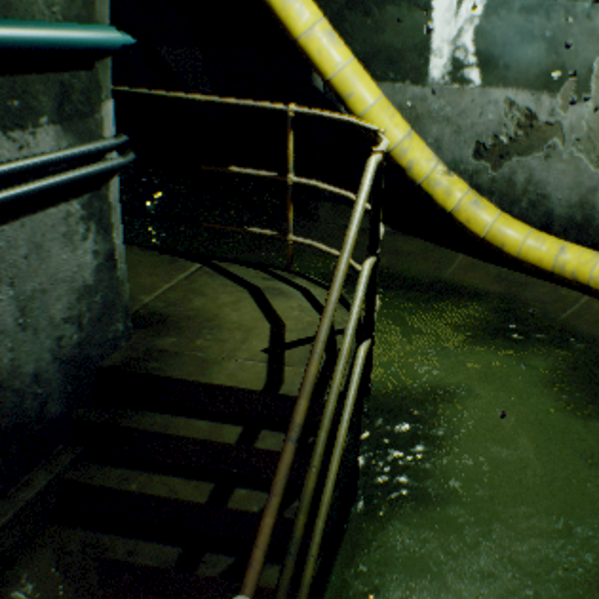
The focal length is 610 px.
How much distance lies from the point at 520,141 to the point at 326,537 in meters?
5.30

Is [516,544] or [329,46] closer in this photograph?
[516,544]

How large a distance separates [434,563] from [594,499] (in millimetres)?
1276

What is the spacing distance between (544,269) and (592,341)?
1110 mm

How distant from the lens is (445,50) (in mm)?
6758

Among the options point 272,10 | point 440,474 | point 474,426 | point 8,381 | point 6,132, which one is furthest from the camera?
point 272,10

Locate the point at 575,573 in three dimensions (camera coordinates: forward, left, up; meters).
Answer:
(3.25, -1.59, -1.58)

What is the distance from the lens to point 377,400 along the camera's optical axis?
16.3 feet

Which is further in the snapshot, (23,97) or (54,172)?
(54,172)

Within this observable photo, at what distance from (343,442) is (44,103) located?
197 centimetres

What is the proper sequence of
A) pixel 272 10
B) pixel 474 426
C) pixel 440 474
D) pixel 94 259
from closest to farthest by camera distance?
1. pixel 94 259
2. pixel 440 474
3. pixel 474 426
4. pixel 272 10

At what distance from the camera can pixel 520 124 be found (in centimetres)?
655

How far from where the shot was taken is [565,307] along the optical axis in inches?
237

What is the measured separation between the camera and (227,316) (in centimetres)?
412

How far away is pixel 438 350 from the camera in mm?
5757

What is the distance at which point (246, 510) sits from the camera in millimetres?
2931

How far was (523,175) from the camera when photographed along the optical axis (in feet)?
22.0

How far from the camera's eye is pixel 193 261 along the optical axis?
200 inches

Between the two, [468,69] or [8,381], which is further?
[468,69]

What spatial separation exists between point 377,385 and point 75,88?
3226mm

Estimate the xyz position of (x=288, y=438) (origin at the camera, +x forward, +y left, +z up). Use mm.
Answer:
(2051, 20, -461)

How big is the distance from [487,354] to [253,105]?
3.09m

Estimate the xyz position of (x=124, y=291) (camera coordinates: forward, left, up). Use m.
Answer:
(3.68, 0.94, 0.04)
